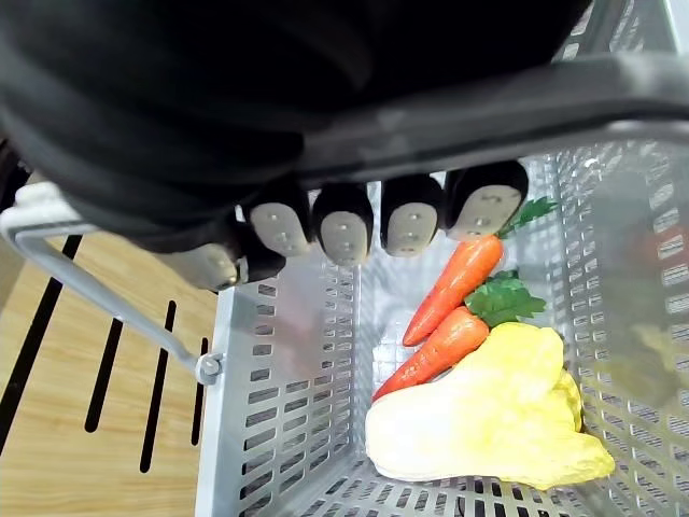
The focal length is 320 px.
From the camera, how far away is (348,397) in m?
0.311

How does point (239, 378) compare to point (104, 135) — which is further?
point (239, 378)

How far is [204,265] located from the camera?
88 millimetres

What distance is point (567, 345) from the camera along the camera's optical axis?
27.0cm

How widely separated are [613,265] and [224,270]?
212mm

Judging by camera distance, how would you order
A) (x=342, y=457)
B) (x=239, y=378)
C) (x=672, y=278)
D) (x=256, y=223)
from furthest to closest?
(x=342, y=457)
(x=239, y=378)
(x=672, y=278)
(x=256, y=223)

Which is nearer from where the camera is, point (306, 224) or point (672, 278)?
point (306, 224)

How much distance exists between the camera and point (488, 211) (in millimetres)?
80

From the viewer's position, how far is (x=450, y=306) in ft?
0.998

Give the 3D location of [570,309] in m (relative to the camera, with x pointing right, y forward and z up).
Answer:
(0.190, 0.269, -0.033)

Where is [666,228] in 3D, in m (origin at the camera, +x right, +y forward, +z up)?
(0.144, 0.142, 0.017)

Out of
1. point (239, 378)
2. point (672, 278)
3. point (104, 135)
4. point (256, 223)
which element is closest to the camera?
point (104, 135)

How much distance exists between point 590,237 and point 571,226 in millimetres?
32

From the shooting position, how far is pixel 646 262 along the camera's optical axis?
0.156 meters

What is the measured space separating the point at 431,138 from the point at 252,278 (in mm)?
68

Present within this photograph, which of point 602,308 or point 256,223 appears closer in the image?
point 256,223

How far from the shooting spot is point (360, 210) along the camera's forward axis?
0.077m

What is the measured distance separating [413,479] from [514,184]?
0.250m

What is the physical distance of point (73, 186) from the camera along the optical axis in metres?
0.057

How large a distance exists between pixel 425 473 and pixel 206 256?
0.253 m

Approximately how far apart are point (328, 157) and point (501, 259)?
28.7 centimetres

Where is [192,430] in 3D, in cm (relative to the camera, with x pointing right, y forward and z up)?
(-24.0, 53.7, -26.5)

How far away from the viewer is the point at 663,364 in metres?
0.147
